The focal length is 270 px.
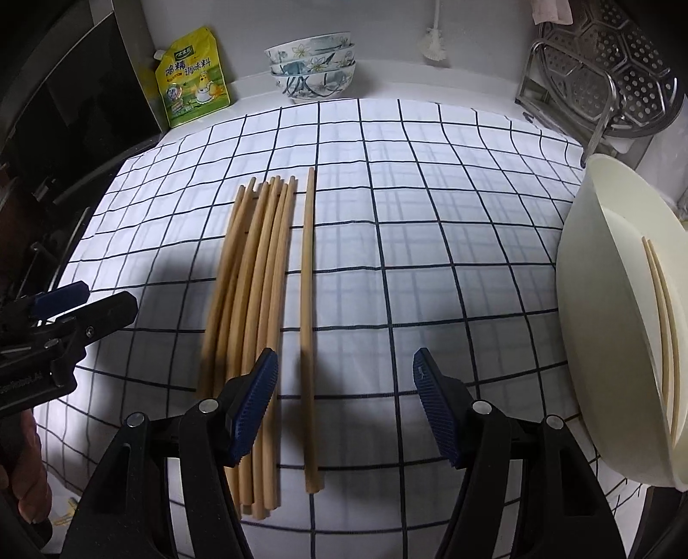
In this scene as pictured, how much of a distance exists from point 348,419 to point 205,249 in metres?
0.160

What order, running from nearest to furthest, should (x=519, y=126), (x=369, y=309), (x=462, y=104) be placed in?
(x=369, y=309) → (x=519, y=126) → (x=462, y=104)

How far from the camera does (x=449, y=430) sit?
70 mm

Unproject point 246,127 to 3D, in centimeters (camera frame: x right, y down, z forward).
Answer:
(-12.0, -20.2, 25.9)

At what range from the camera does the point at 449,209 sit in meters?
0.191

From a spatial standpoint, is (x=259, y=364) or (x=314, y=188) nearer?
(x=259, y=364)

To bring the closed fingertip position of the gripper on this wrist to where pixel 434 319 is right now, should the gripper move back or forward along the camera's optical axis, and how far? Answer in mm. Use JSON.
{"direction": "forward", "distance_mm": 21}

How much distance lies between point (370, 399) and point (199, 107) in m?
0.497

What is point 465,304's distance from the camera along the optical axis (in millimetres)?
153

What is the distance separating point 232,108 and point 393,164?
32.3cm

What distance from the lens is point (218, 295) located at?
6.29 inches

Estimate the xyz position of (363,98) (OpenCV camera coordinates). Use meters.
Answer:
(0.021, -0.230, 0.251)

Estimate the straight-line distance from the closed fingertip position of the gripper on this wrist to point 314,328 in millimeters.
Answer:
33

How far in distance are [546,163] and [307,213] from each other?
0.300m

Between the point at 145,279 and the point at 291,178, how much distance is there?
15.3 centimetres

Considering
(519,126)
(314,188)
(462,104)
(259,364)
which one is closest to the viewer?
(259,364)

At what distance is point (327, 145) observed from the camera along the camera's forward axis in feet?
0.778

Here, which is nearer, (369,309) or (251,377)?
(251,377)

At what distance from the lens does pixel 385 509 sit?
10.1cm

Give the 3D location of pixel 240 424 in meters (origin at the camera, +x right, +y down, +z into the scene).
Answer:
(-0.033, 0.041, 0.070)

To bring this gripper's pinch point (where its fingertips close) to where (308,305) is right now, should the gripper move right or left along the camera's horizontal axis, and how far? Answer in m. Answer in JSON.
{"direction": "left", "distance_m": 0.023}

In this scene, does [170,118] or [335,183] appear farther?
[170,118]

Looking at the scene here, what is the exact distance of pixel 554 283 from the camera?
0.512 feet

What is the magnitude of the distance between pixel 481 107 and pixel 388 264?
366 mm

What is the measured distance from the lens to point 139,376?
13.8 centimetres

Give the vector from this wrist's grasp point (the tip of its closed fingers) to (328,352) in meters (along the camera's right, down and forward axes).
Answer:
(-0.010, -0.003, 0.015)

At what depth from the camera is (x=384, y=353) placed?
143 mm
